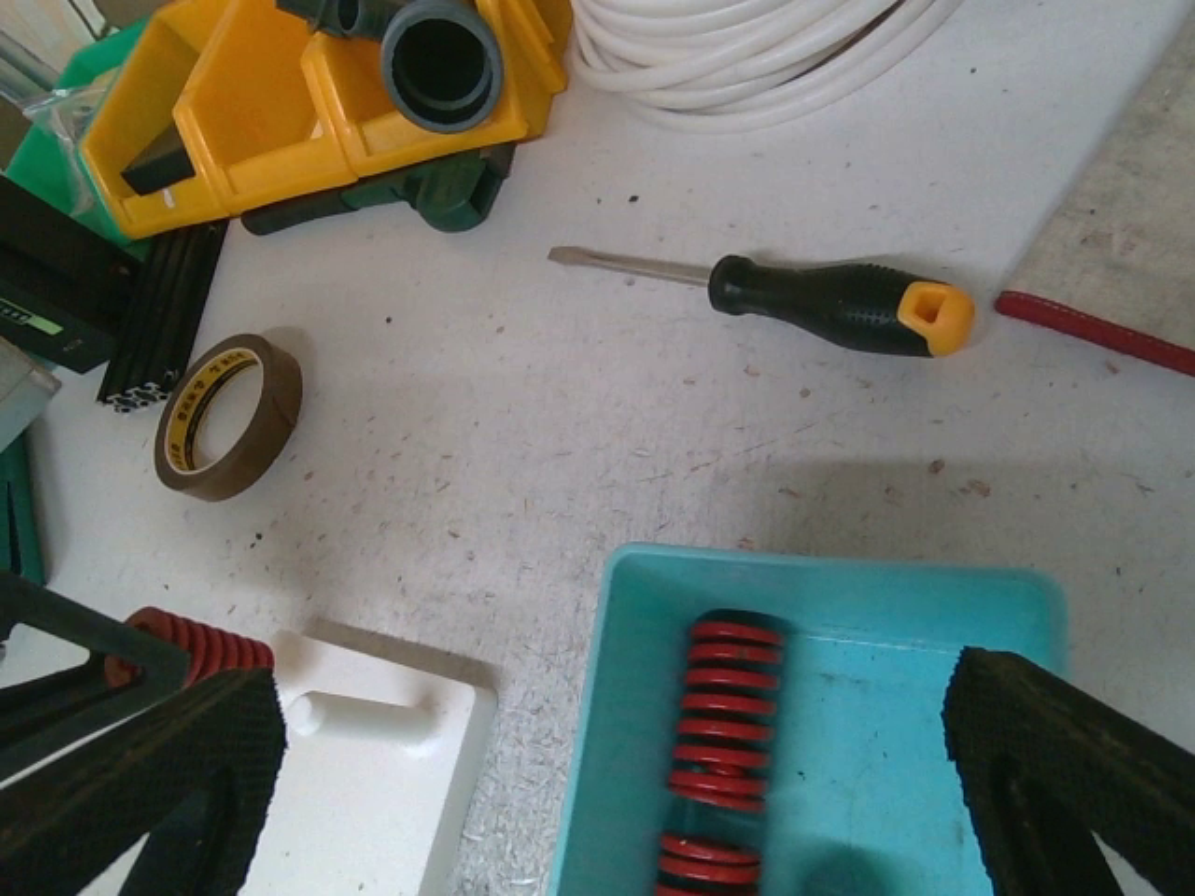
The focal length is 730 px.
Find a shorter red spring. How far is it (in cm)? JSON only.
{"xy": [723, 732], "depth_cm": 21.0}
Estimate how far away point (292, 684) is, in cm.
31.6
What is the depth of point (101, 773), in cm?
6.5
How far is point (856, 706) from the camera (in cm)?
22.2
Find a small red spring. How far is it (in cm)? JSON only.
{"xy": [699, 867], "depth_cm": 19.9}
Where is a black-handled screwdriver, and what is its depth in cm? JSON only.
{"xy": [878, 308], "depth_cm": 24.3}
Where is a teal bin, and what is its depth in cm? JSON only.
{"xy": [865, 820], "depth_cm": 20.9}
